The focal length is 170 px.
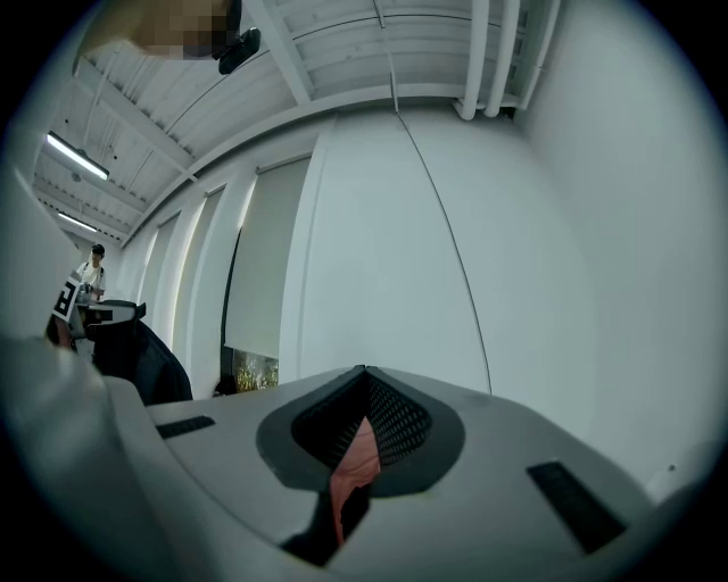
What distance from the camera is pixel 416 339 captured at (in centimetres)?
59.3

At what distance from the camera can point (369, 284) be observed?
2.232ft

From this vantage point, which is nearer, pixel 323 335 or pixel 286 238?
pixel 323 335

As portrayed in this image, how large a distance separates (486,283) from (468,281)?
7.4 cm

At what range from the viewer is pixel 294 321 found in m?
0.695

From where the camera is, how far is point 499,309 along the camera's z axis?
54.5 centimetres

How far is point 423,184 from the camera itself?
28.95 inches

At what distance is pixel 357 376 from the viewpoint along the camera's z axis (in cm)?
9.9

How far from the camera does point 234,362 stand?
3.648ft

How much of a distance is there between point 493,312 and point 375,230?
22.67 inches

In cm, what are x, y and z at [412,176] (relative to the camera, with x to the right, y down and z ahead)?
(23.0, -54.6, 76.0)

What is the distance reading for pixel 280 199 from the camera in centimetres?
118.9

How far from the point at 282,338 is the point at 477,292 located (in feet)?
2.656

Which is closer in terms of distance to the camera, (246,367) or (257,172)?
(246,367)

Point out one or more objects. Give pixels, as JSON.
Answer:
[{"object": "backpack", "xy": [137, 359]}]

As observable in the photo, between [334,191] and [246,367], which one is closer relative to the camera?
[334,191]

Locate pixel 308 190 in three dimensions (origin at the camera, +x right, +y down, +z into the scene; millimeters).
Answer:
(-323, -539, 870)

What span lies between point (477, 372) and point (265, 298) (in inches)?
45.99
